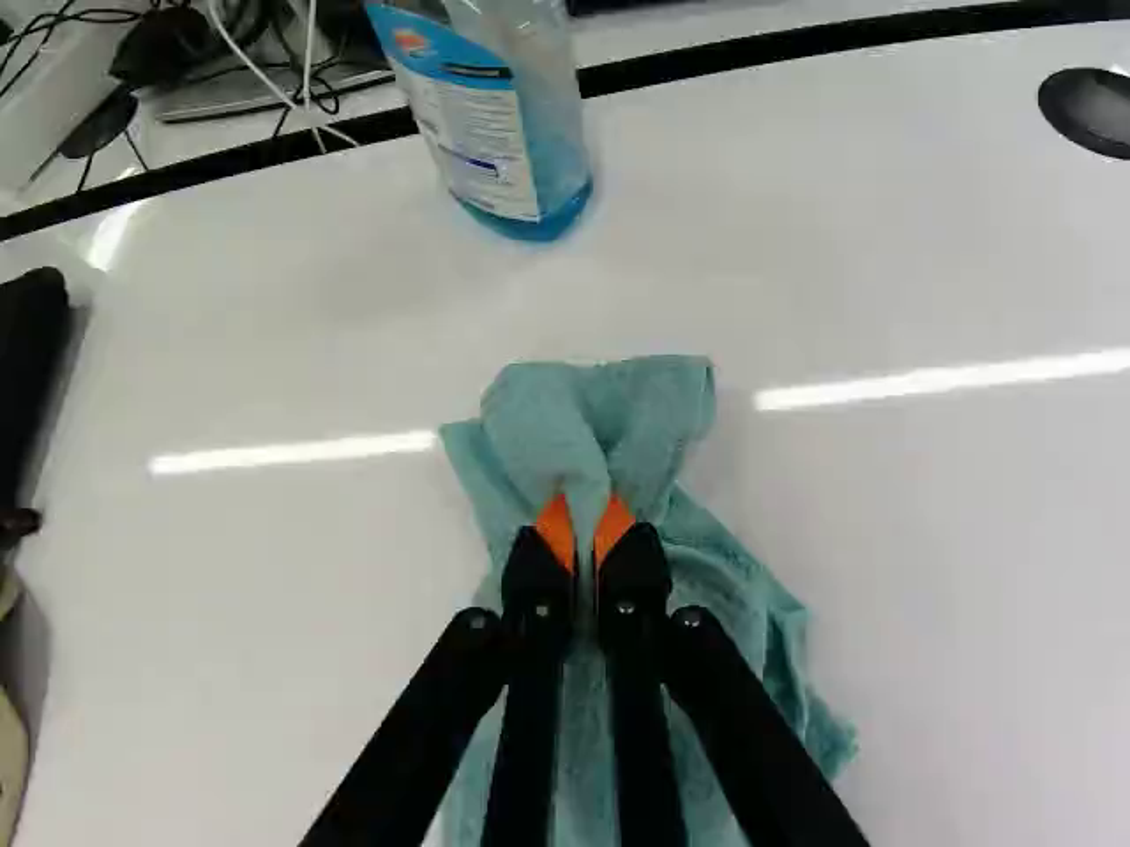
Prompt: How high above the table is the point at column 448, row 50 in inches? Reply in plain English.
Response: Measured up from the table, the point at column 448, row 50 is at 4.3 inches.

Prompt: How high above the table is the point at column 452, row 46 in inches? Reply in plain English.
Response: The point at column 452, row 46 is 4.4 inches above the table.

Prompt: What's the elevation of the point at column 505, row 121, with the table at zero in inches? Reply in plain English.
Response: Relative to the table, the height of the point at column 505, row 121 is 3.2 inches.

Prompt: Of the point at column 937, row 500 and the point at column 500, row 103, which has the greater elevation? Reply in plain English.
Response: The one that's higher is the point at column 500, row 103.

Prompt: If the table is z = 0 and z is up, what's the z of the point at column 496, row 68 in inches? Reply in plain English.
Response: The point at column 496, row 68 is 4.1 inches above the table.

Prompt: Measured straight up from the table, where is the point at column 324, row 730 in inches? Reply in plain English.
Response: Relative to the table, the height of the point at column 324, row 730 is 0.0 inches.

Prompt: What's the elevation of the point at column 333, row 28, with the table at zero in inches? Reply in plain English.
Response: Relative to the table, the height of the point at column 333, row 28 is 1.4 inches.

